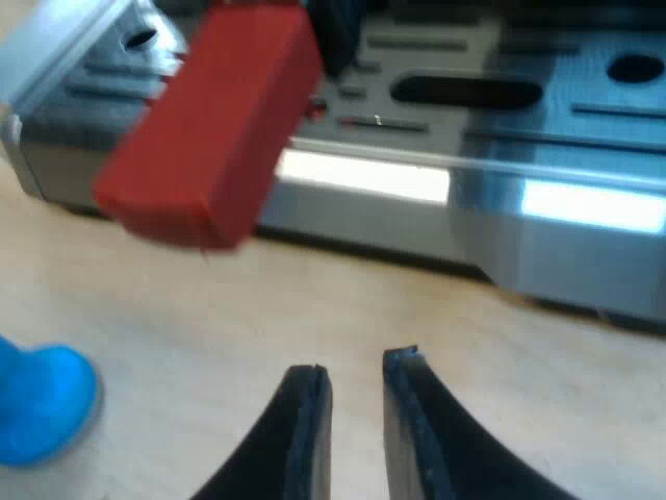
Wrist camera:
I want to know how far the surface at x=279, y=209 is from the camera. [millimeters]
It's about 250 mm away.
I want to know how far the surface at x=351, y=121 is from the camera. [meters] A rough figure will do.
The surface at x=351, y=121 sits about 0.24 m away.
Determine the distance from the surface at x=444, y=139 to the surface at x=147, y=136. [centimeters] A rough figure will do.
approx 12 cm
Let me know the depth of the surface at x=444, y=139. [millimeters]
Approximately 221 mm.
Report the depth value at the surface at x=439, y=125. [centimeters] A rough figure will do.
The camera is 23 cm from the surface at x=439, y=125.
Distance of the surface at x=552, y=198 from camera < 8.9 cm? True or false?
false
